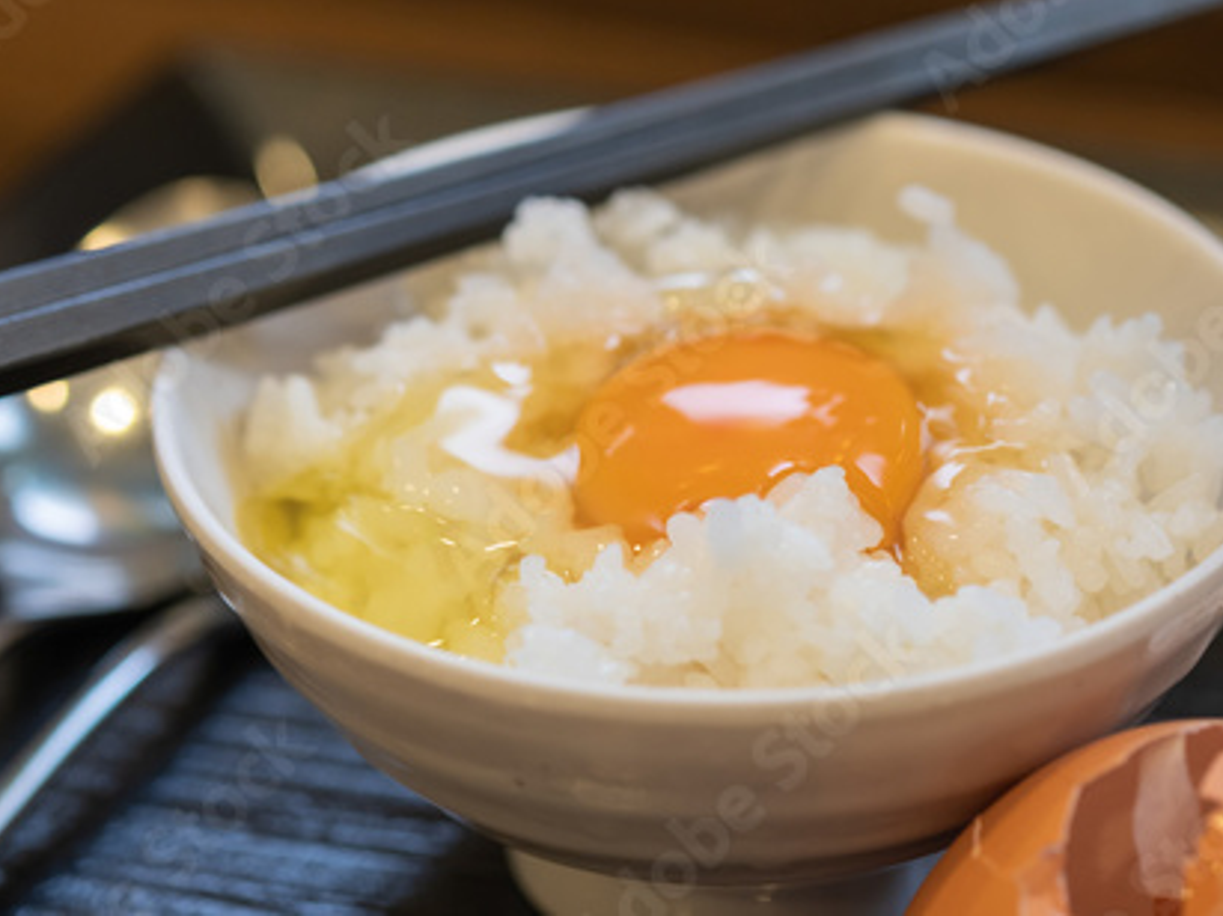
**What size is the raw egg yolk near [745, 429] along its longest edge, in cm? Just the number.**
4.0

